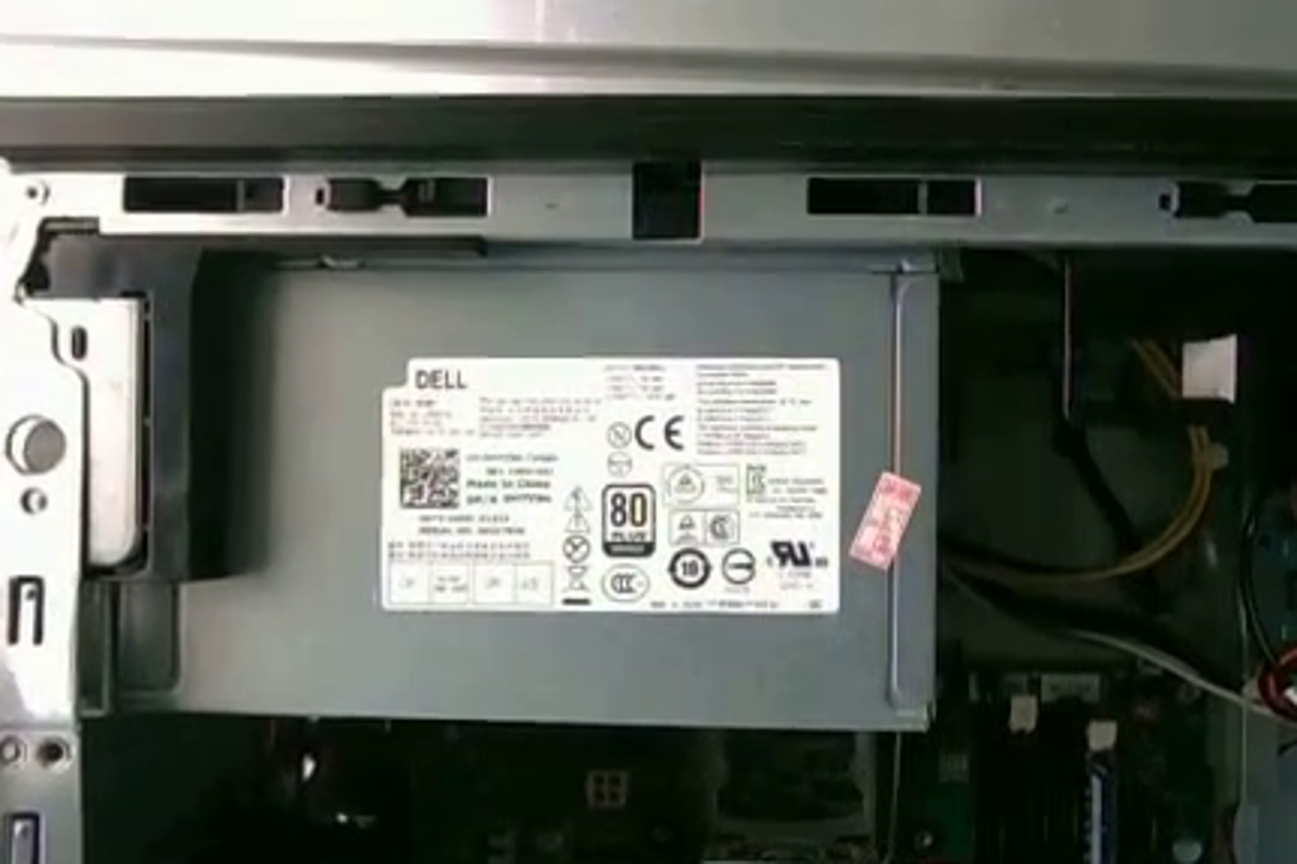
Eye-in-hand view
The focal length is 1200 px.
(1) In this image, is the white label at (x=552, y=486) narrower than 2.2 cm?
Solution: No.
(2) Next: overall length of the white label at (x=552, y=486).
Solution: close to 7.7 cm
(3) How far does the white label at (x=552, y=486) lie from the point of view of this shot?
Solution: It's roughly 20.1 cm from the lens.
